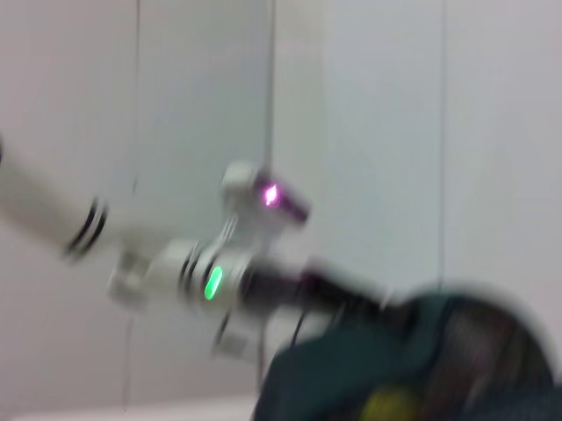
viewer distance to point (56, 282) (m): 1.274
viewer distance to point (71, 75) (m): 1.266
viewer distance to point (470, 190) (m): 0.718
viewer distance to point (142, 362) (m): 1.333
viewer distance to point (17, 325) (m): 1.255
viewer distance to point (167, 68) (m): 1.322
